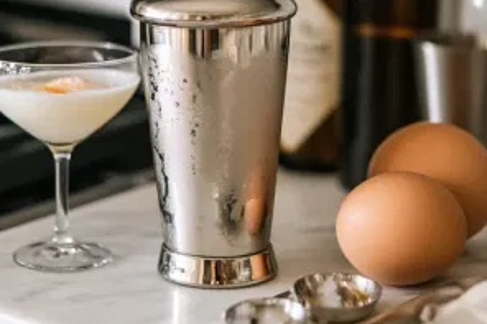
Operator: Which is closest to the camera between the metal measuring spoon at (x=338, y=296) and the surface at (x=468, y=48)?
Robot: The metal measuring spoon at (x=338, y=296)
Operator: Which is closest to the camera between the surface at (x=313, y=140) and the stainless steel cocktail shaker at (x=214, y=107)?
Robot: The stainless steel cocktail shaker at (x=214, y=107)
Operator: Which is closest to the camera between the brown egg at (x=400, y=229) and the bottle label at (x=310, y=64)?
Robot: The brown egg
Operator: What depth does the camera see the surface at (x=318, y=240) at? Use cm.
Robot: 118.8 cm
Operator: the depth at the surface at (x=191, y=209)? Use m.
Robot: 1.104 m
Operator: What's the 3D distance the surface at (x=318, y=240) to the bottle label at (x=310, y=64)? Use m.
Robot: 0.182 m
